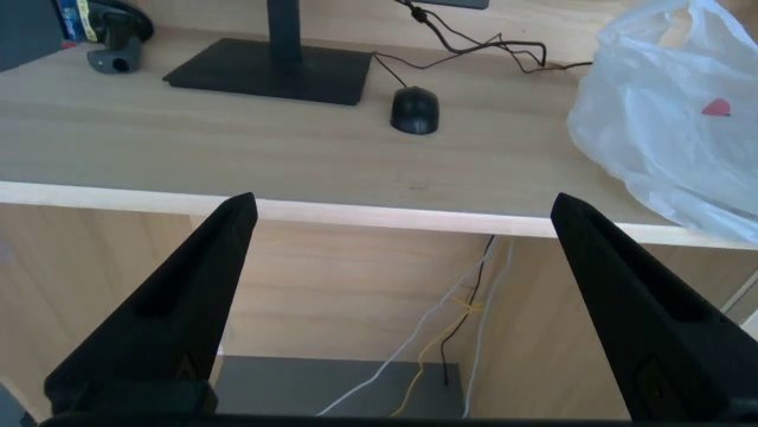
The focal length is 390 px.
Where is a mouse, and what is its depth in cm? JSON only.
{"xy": [413, 110], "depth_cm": 38.9}
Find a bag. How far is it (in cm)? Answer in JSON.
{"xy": [675, 120], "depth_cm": 28.7}
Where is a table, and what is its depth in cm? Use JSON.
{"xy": [355, 202], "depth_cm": 27.0}
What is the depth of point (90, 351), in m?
0.070
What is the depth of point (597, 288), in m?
0.104
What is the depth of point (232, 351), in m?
1.155
